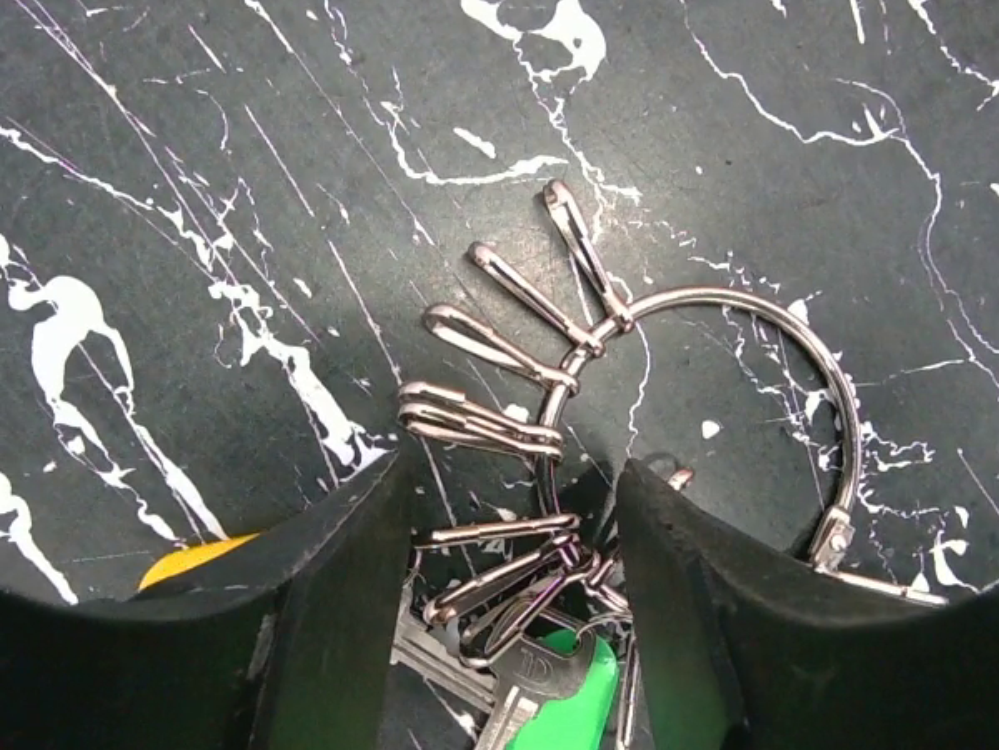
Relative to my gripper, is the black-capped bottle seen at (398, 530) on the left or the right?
I can't find the black-capped bottle in this picture.
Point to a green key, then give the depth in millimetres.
(563, 734), 155 mm
